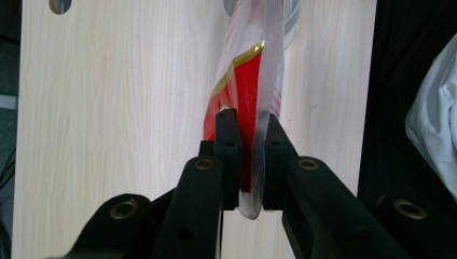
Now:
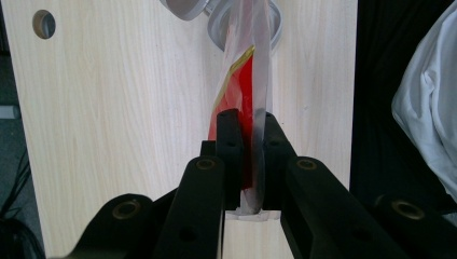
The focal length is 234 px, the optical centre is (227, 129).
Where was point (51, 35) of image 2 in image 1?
[65, 10]
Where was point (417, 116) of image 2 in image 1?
[435, 130]
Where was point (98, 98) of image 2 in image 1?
[100, 77]
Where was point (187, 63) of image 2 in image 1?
[196, 49]
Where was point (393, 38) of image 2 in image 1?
[409, 51]
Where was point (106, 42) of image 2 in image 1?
[118, 22]
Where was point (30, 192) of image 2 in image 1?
[14, 187]
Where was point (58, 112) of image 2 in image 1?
[57, 88]
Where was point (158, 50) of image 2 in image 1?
[170, 34]
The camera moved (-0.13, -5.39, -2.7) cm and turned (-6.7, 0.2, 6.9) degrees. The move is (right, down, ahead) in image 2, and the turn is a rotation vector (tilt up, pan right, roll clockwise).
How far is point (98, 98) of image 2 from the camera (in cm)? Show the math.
Match in image 1: (100, 77)
Lens distortion: small
Without the rotation = (100, 77) rotated by (6.7, -0.2, -6.9) degrees = (88, 64)
Shift in y = 64 − 98 = -34 px
Pixels from centre = 64 − 129 = -65 px
Depth = (focal length × move down − pixels from centre × move ahead) / shift = (234 × (-5.39) − (-65) × (-2.7)) / (-34) = (-1261.26 − 175.5) / (-34) = -1436.76 / (-34) = 42.3 cm
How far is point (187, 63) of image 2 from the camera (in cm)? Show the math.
Match in image 1: (196, 49)
Lens distortion: small
Without the rotation = (196, 49) rotated by (6.7, -0.2, -6.9) degrees = (182, 22)
Shift in y = 22 − 63 = -41 px
Pixels from centre = 22 − 129 = -107 px
Depth = (focal length × move down − pixels from centre × move ahead) / shift = (234 × (-5.39) − (-107) × (-2.7)) / (-41) = (-1261.26 − 288.9) / (-41) = -1550.16 / (-41) = 37.8 cm
